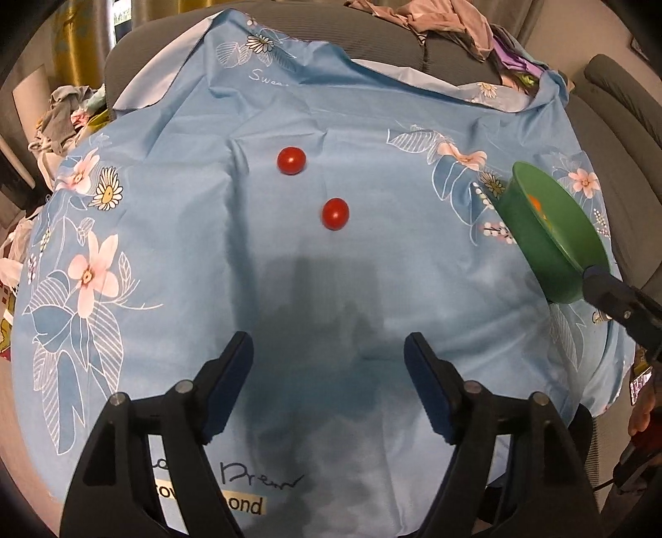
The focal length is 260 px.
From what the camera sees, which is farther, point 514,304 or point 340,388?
point 514,304

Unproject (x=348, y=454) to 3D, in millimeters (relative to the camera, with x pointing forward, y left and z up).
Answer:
(127, -10, -114)

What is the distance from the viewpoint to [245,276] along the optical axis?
185 millimetres

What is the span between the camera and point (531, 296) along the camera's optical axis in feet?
0.636

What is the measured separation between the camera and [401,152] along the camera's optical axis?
298 mm

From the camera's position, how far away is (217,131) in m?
0.281

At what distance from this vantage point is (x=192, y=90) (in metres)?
0.324

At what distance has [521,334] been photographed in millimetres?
173

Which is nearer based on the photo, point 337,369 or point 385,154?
point 337,369

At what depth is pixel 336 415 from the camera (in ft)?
0.472

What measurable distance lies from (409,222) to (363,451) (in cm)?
21.4

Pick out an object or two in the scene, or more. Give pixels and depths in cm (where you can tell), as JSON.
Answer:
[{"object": "bowl", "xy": [550, 244]}, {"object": "cloth", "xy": [207, 248], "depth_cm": 17.6}]

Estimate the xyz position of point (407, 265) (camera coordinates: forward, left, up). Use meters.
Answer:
(0.223, -0.069, 0.004)

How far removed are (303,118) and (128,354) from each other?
320 mm

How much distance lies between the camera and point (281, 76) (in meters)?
0.404

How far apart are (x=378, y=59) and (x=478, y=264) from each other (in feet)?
1.677

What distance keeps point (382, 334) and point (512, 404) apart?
12.7 centimetres

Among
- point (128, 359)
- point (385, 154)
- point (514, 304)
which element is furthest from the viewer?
point (385, 154)
